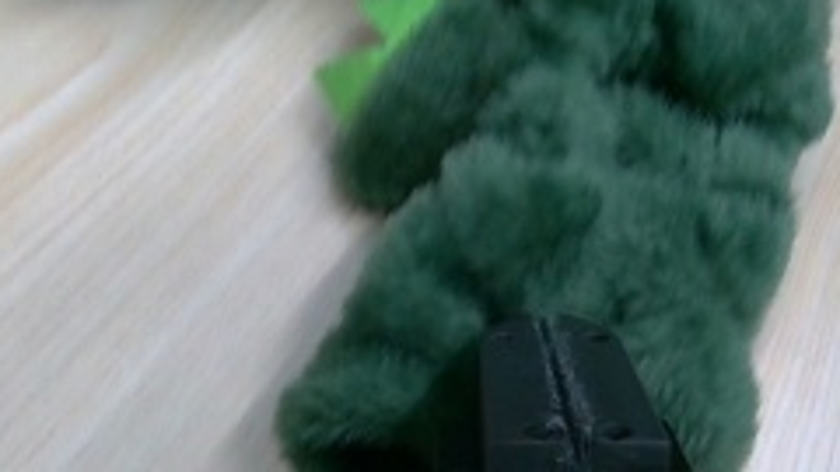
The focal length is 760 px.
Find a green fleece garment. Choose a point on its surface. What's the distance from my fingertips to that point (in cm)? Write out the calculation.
Where the fingertips would meet: at (540, 382), depth ≈ 11.4 cm
Green fleece garment: at (554, 211), depth ≈ 9.8 cm
Ahead = object depth - fingertip depth = 9.8 - 11.4 = -1.6 cm
Right of the fingertips ≈ 0.0 cm
Down from the fingertips ≈ -2.3 cm
Straight-line distance = sqrt(ahead^2 + right^2 + down^2) = sqrt((-1.6)^2 + 0.0^2 + (-2.3)^2) = 2.8 cm
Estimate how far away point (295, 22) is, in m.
0.145
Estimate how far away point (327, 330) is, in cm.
11.8
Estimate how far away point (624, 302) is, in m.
0.101
